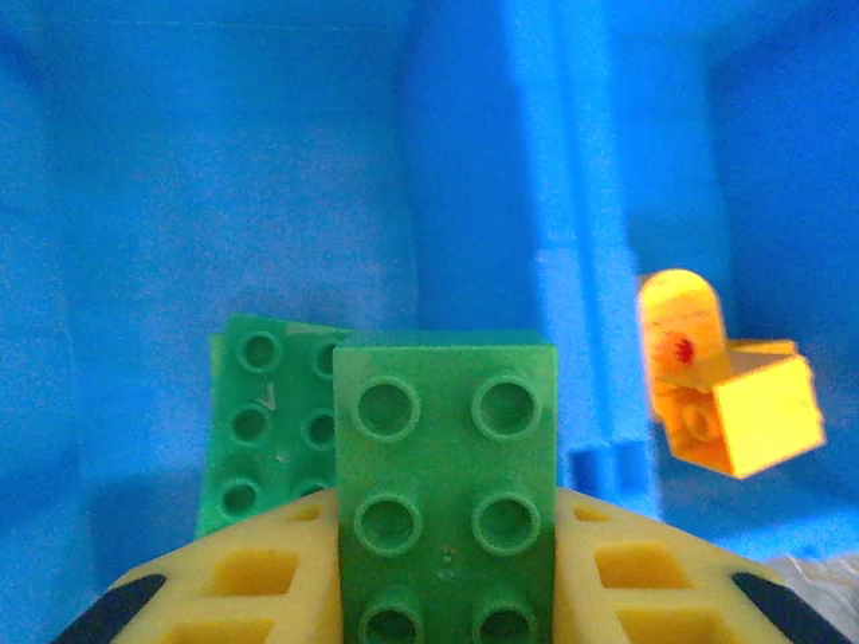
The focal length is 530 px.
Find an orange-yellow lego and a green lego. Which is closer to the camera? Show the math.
Orange-yellow lego: at (734, 403), depth ≈ 17.3 cm
Green lego: at (446, 416), depth ≈ 7.5 cm
Depths: 7.5 < 17.3
Closer: green lego
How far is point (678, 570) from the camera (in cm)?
6.7
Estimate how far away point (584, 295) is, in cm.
11.1
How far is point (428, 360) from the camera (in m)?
0.074
